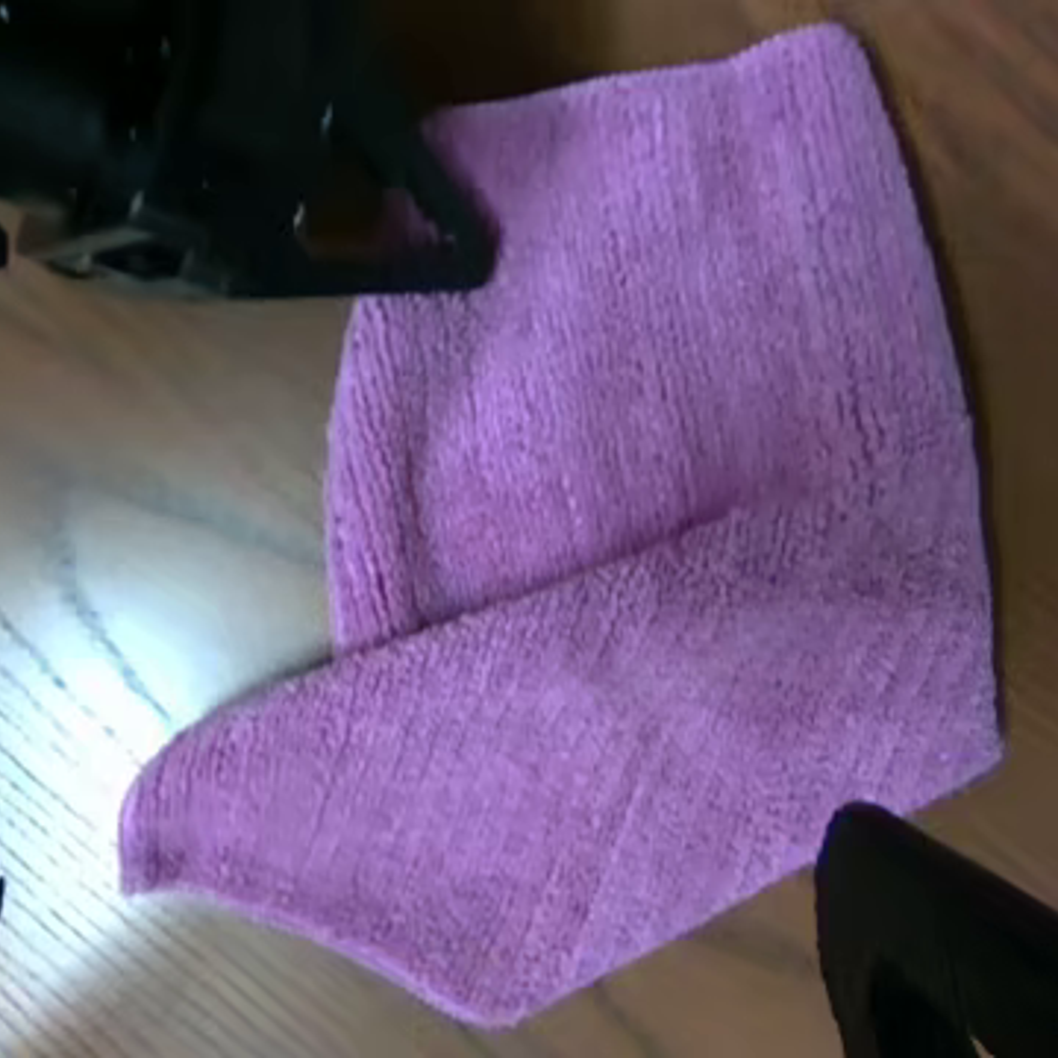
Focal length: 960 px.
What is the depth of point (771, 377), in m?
0.25
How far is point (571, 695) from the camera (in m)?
0.26
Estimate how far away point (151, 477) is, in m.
0.28
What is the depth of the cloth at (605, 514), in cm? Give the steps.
True size ≈ 19.1 cm
Edges: (339, 394), (995, 692)
Size in pixels = √((995 - 339)² + (692 - 394)²) = 721 px
Distance from the camera = focal length · true size / size in pixels = 960 · 19.1 / 721 = 25.4 cm
